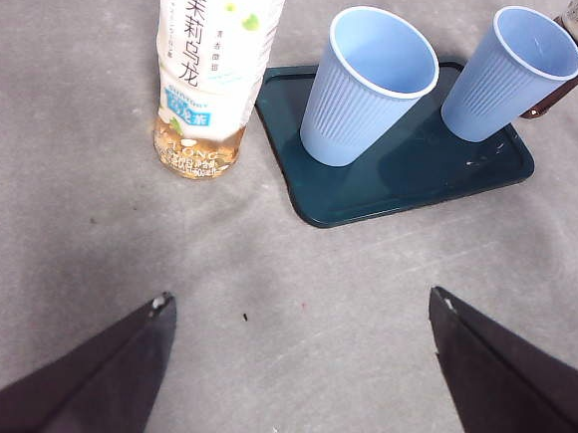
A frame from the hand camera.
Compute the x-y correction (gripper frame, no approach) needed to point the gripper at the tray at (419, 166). 105 mm to the right; 51 mm down.
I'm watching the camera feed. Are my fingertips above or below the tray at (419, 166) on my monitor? Below.
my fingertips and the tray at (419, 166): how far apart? 317 mm.
